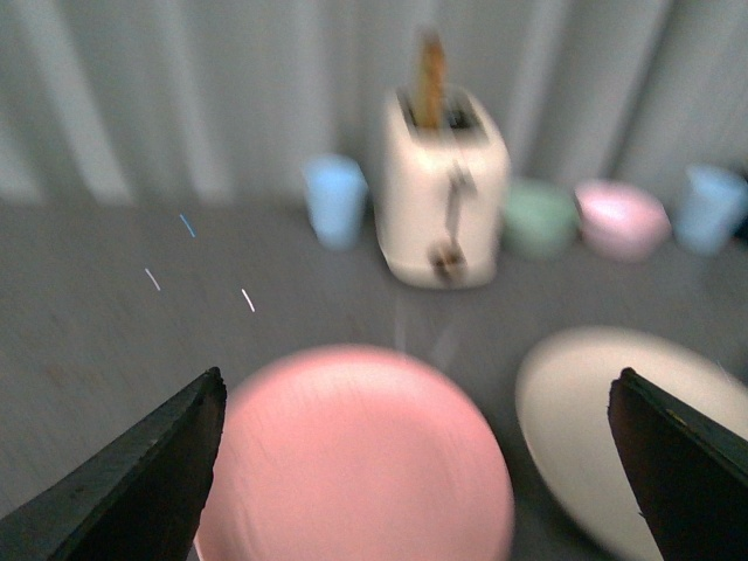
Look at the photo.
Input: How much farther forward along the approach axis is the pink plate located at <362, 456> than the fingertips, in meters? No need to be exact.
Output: 0.18 m more.
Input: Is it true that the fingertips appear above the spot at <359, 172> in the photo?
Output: No.
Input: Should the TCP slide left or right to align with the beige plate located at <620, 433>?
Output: Right, no doubt.
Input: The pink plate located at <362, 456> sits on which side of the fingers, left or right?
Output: Hmm, left.
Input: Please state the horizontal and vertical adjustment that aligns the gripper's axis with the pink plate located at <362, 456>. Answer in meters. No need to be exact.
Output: It's 0.02 m to the left and 0.24 m down.
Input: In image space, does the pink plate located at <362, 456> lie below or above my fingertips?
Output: In the image, the pink plate located at <362, 456> is below the fingertips.
